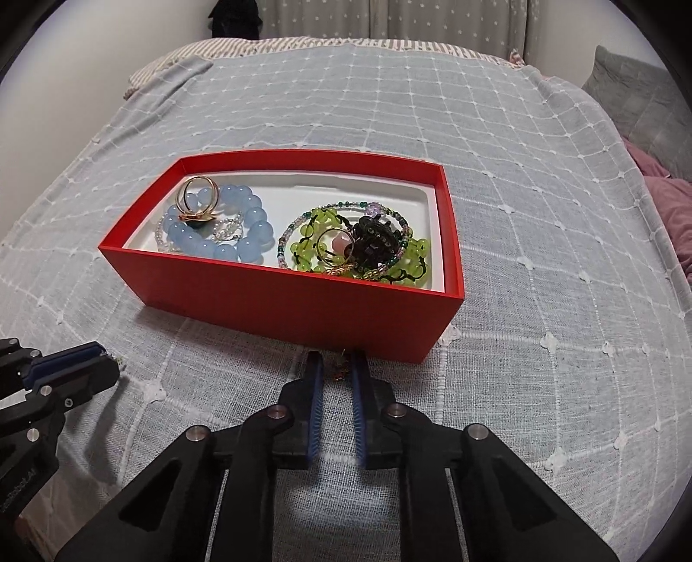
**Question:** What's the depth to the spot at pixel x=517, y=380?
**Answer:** about 0.11 meters

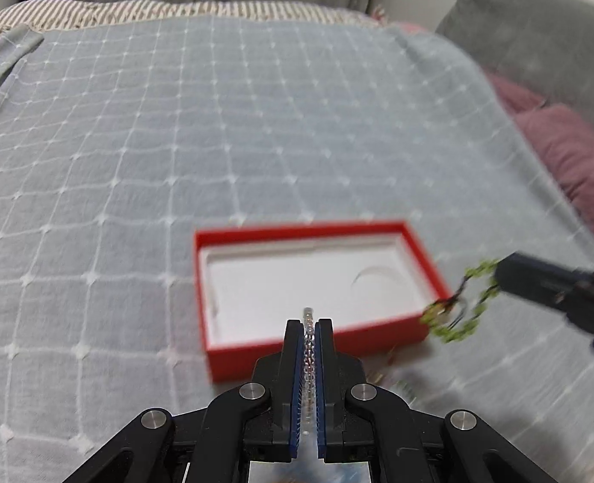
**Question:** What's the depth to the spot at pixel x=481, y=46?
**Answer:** about 0.94 meters

